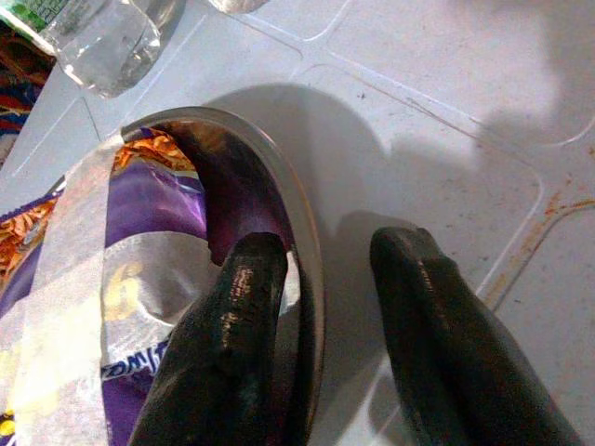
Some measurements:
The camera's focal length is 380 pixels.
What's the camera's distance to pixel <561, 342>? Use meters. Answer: Looks like 0.076 meters.
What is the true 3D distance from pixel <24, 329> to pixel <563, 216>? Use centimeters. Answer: roughly 14.9 centimeters
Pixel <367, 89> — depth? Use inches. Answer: Approximately 5.0 inches.
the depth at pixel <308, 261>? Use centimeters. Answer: Approximately 9.6 centimeters.
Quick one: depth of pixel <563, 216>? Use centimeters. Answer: It's 8.6 centimeters away.
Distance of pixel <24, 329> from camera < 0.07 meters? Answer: No
